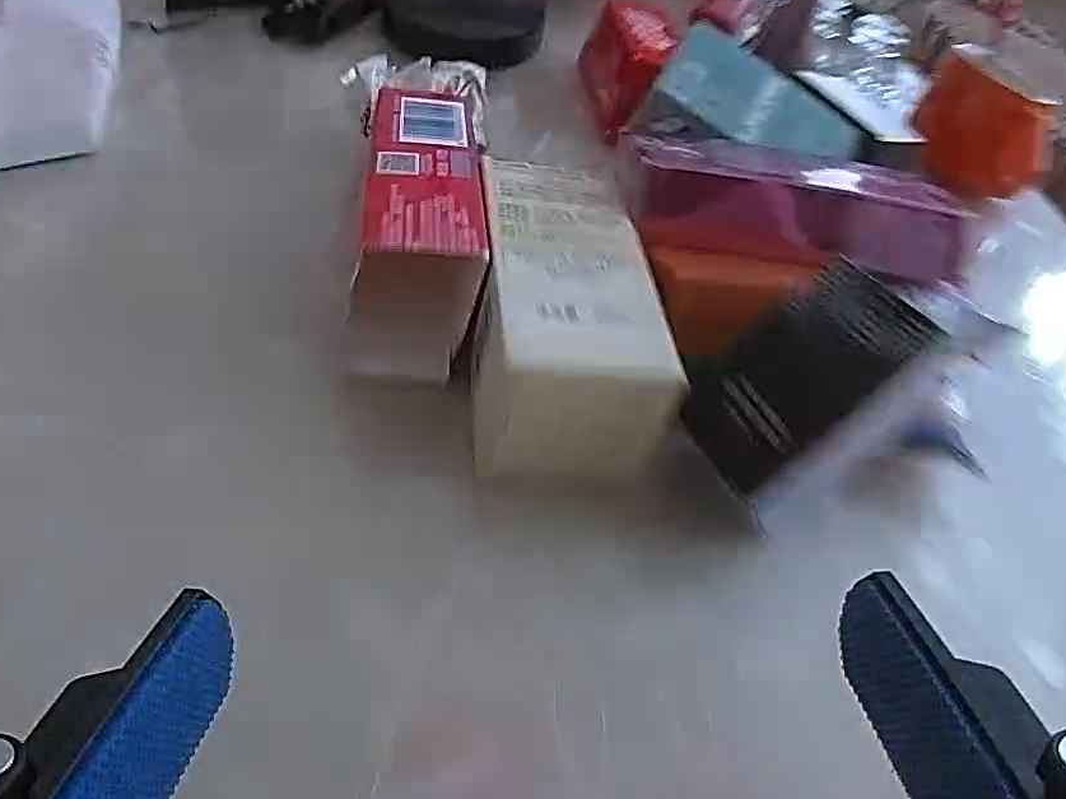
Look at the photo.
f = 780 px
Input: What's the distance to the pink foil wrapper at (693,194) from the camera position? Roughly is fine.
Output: Roughly 9 inches from the viewpoint.
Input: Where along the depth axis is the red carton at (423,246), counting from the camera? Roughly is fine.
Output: Somewhere near 8 inches.
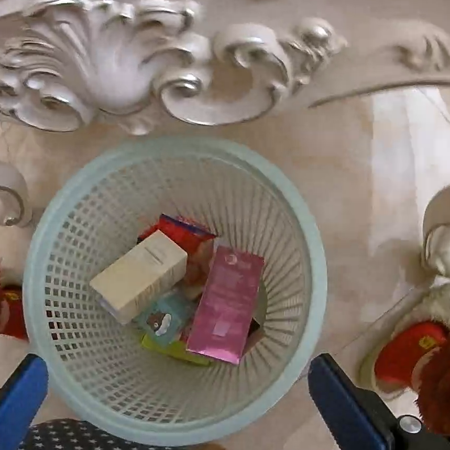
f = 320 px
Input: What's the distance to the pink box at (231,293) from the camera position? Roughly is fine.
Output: Roughly 13 inches from the viewpoint.
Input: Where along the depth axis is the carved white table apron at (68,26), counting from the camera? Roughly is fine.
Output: Somewhere near 5 inches.
